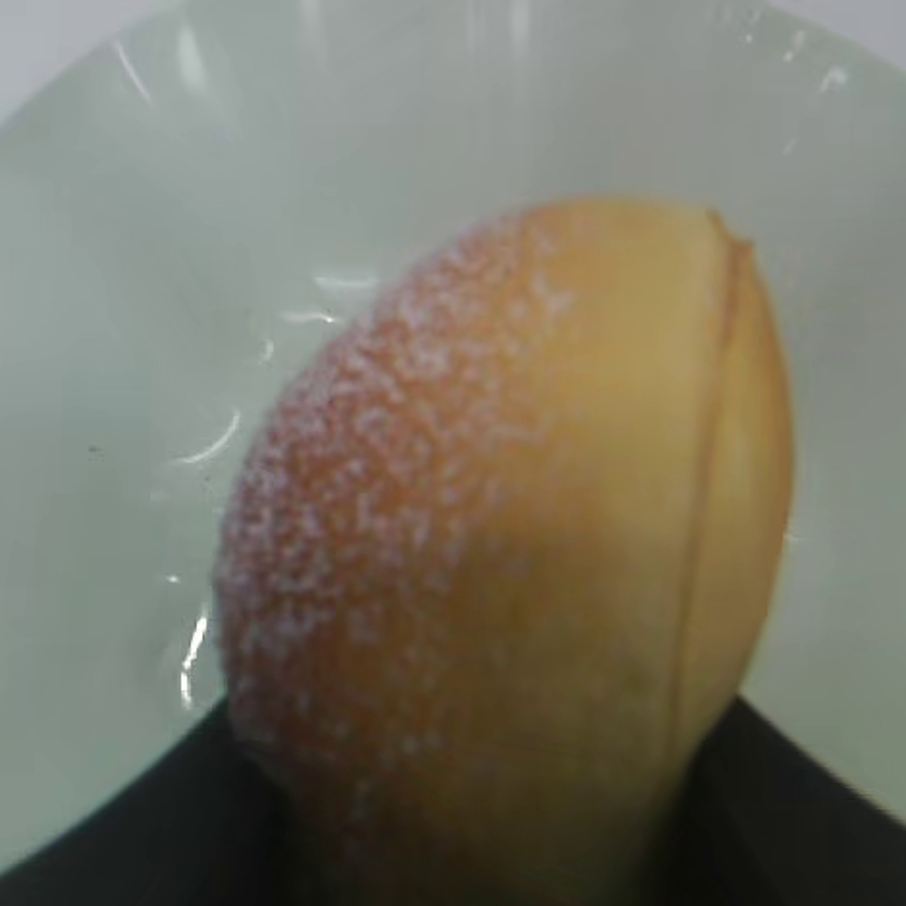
the bread @ 519,559 or the plate @ 16,442 closer to end-of-arm tool	bread
